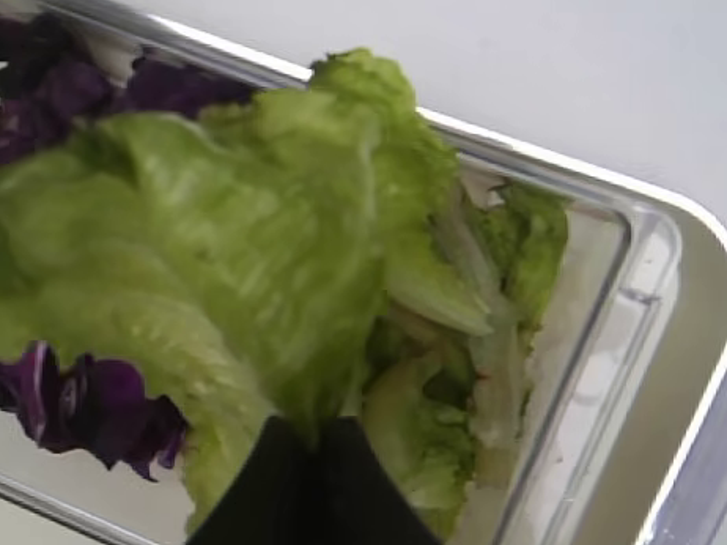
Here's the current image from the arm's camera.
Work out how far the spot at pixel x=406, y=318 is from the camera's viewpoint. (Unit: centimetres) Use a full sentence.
The spot at pixel x=406, y=318 appears at a camera distance of 20.9cm.
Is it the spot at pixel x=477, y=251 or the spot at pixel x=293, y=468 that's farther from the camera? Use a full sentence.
Of the spot at pixel x=477, y=251 and the spot at pixel x=293, y=468, the more remote from the camera is the spot at pixel x=477, y=251.
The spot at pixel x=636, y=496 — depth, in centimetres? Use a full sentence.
Looking through the camera, the spot at pixel x=636, y=496 is about 24.2cm away.
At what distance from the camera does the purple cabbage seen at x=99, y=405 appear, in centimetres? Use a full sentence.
The estimated depth of the purple cabbage seen at x=99, y=405 from the camera is 22.4cm.
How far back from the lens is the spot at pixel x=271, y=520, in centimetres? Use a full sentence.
Judging by eye, the spot at pixel x=271, y=520 is 8.5cm from the camera.
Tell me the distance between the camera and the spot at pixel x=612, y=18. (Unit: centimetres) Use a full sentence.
The estimated depth of the spot at pixel x=612, y=18 from the camera is 22.2cm.
